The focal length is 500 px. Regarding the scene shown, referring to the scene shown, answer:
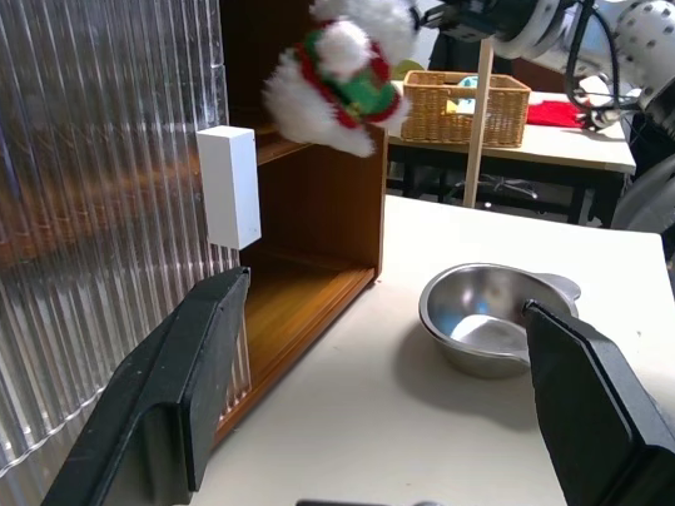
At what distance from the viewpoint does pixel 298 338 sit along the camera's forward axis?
1.220ft

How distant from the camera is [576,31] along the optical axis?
31.8cm

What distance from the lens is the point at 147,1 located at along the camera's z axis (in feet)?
0.609

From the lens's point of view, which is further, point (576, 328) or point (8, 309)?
point (8, 309)

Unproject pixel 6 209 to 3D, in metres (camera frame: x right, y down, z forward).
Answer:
(-0.103, -0.013, 0.156)

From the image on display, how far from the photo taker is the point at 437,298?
40.5 centimetres

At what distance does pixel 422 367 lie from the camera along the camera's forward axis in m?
0.378

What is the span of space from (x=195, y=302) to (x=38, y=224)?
112 millimetres

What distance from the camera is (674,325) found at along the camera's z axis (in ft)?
1.381

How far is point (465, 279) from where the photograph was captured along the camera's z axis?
0.427 meters

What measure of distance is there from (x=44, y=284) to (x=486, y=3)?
0.950 feet

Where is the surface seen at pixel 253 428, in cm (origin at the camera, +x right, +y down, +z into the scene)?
(-5.4, 11.3, 31.6)

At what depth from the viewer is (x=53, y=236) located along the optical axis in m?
0.173

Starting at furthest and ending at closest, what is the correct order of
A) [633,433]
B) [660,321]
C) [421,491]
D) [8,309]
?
[660,321]
[421,491]
[8,309]
[633,433]

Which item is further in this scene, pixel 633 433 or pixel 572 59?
pixel 572 59

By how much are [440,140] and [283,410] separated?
30.04 inches

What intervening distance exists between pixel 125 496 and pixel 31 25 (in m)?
0.147

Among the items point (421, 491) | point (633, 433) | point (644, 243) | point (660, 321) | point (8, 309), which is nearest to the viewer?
point (633, 433)

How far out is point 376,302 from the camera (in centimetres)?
46.2

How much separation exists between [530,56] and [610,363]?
317mm

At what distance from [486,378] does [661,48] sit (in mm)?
253

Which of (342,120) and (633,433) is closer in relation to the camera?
(633,433)

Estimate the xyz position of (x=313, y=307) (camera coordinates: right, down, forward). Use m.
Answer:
(-0.019, 0.045, 0.411)
